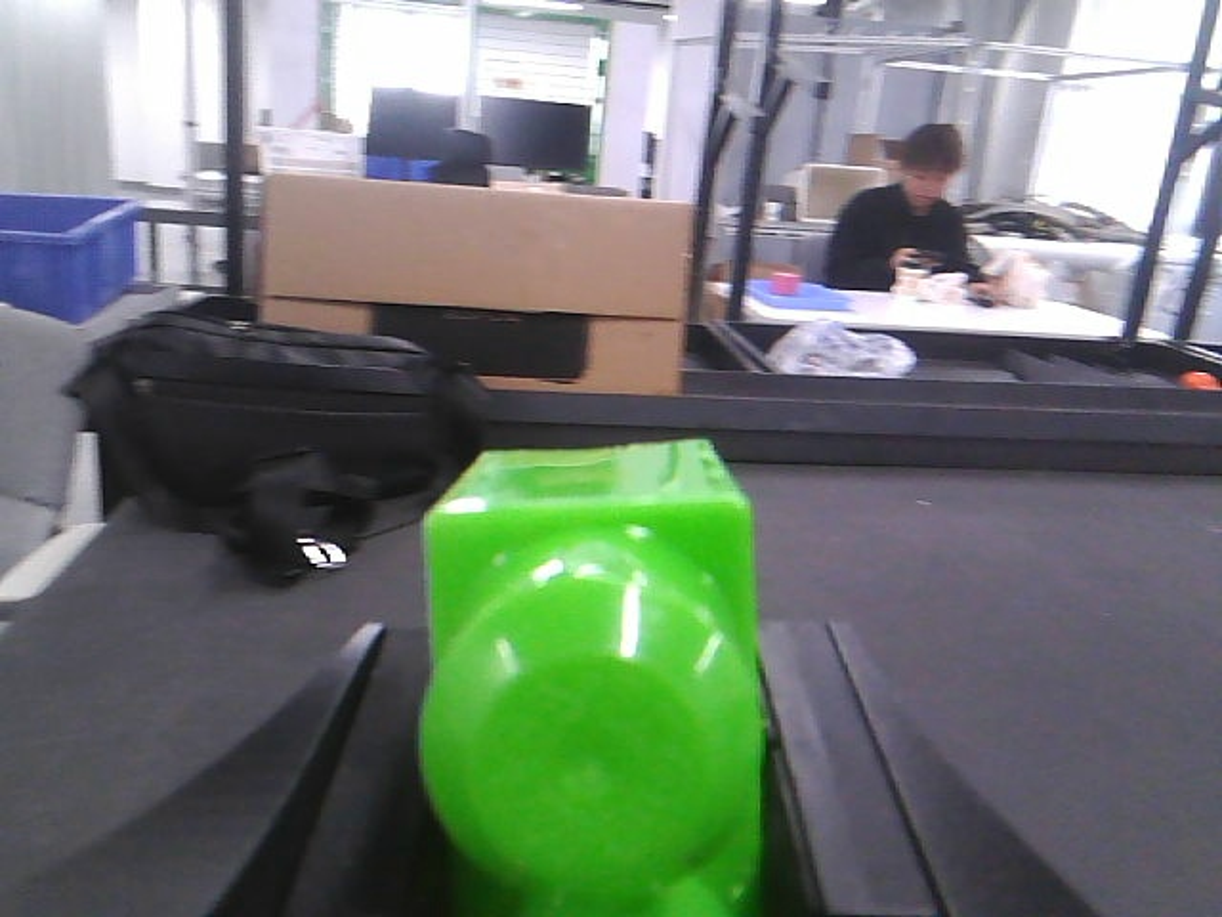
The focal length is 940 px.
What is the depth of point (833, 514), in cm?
92.6
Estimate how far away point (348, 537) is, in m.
0.76
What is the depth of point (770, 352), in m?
1.91
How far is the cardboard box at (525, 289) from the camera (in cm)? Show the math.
True size ≈ 43.8 cm
Edges: (263, 270), (684, 302)
Size in pixels = √((684 − 263)² + (302 − 270)²) = 422 px
Distance from the camera = focal length × true size ÷ size in pixels = 940 × 43.8 ÷ 422 = 97.6 cm
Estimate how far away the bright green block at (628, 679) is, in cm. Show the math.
True size ≈ 2.8 cm
Edges: (434, 679), (757, 679)
Size in pixels = 757 − 434 = 323 px
Distance from the camera = focal length × true size ÷ size in pixels = 940 × 2.8 ÷ 323 = 8.1 cm
